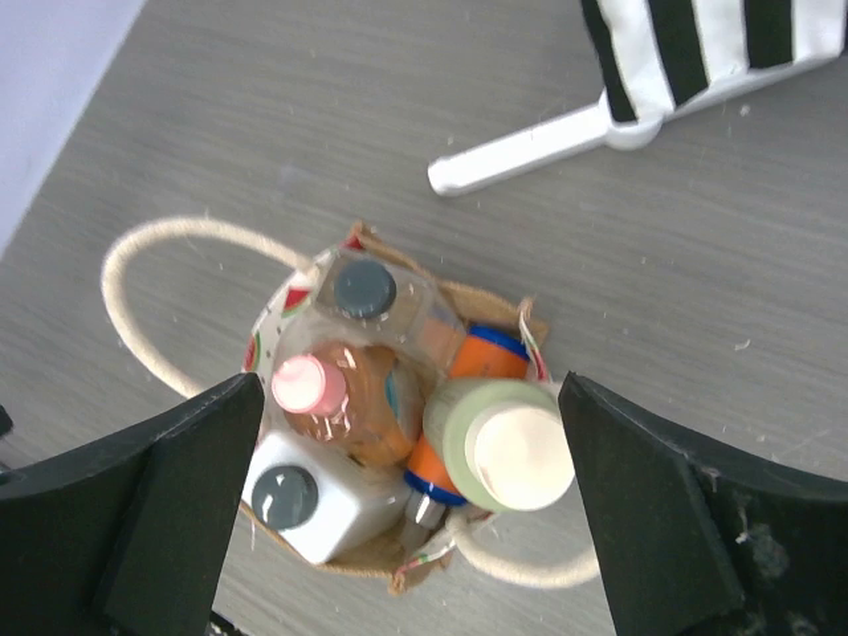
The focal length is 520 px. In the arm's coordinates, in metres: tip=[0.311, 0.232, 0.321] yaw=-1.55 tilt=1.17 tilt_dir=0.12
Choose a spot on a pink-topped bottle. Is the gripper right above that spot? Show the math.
Pink-topped bottle: pixel (342, 394)
Where the gripper would land: (466, 425)
Error right in the picture ≈ -0.071 m
Error up in the picture ≈ 0.019 m
Picture right, in the arm's axes = (cos(yaw), sin(yaw)) = (cos(-1.55), sin(-1.55)) = (0.021, -1.000)
Picture up, in the arm's axes = (-sin(yaw), cos(yaw)) = (1.000, 0.021)
Move = error right × picture right + error up × picture up = -0.071 × (0.021, -1.000) + 0.019 × (1.000, 0.021) = (0.018, 0.071) m
New position = tip + move = (0.311, 0.232) + (0.018, 0.071) = (0.329, 0.303) m
Length of the move = √(0.018² + 0.071²) = 0.073 m
Lined up (within 0.02 m)? 0.073 ≥ 0.02, so no
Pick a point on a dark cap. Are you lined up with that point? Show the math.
Dark cap: pixel (284, 504)
Where the gripper would land: (466, 425)
Error right in the picture ≈ -0.101 m
Error up in the picture ≈ -0.040 m
Picture right, in the arm's axes = (cos(yaw), sin(yaw)) = (cos(-1.55), sin(-1.55)) = (0.021, -1.000)
Picture up, in the arm's axes = (-sin(yaw), cos(yaw)) = (1.000, 0.021)
Move = error right × picture right + error up × picture up = -0.101 × (0.021, -1.000) + (-0.040) × (1.000, 0.021) = (-0.042, 0.100) m
New position = tip + move = (0.311, 0.232) + (-0.042, 0.100) = (0.269, 0.332) m
Length of the move = √((-0.042)² + 0.100²) = 0.108 m
Lined up (within 0.02 m)? 0.108 ≥ 0.02, so no
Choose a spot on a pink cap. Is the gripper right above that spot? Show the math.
Pink cap: pixel (308, 384)
Where the gripper would land: (466, 425)
Error right in the picture ≈ -0.079 m
Error up in the picture ≈ 0.020 m
Picture right, in the arm's axes = (cos(yaw), sin(yaw)) = (cos(-1.55), sin(-1.55)) = (0.021, -1.000)
Picture up, in the arm's axes = (-sin(yaw), cos(yaw)) = (1.000, 0.021)
Move = error right × picture right + error up × picture up = -0.079 × (0.021, -1.000) + 0.020 × (1.000, 0.021) = (0.018, 0.079) m
New position = tip + move = (0.311, 0.232) + (0.018, 0.079) = (0.329, 0.311) m
Length of the move = √(0.018² + 0.079²) = 0.081 m
Lined up (within 0.02 m)? 0.081 ≥ 0.02, so no
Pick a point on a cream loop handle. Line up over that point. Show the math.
Cream loop handle: pixel (119, 317)
Where the gripper would land: (466, 425)
Error right in the picture ≈ -0.174 m
Error up in the picture ≈ 0.054 m
Picture right, in the arm's axes = (cos(yaw), sin(yaw)) = (cos(-1.55), sin(-1.55)) = (0.021, -1.000)
Picture up, in the arm's axes = (-sin(yaw), cos(yaw)) = (1.000, 0.021)
Move = error right × picture right + error up × picture up = -0.174 × (0.021, -1.000) + 0.054 × (1.000, 0.021) = (0.050, 0.175) m
New position = tip + move = (0.311, 0.232) + (0.050, 0.175) = (0.361, 0.407) m
Length of the move = √(0.050² + 0.175²) = 0.182 m
Lined up before moving (within 0.02 m)? 0.182 ≥ 0.02, so no
